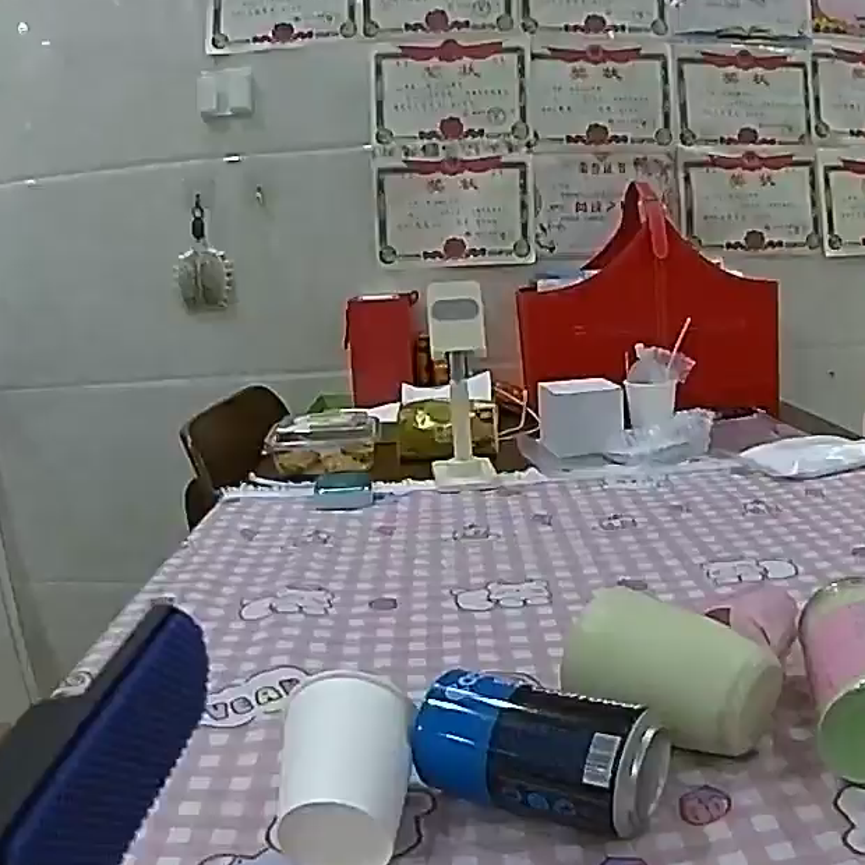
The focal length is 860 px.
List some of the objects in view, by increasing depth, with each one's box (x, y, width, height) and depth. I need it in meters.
blue and black can: [412, 670, 259, 167]; 0.347 m
light green cup: [559, 586, 224, 170]; 0.406 m
pink cup: [700, 585, 99, 74]; 0.486 m
brown wooden chair: [181, 385, 108, 141]; 1.042 m
white tissue box: [537, 377, 88, 81]; 1.118 m
white paper cup: [625, 381, 53, 50]; 1.142 m
red gift box: [516, 181, 264, 231]; 1.308 m

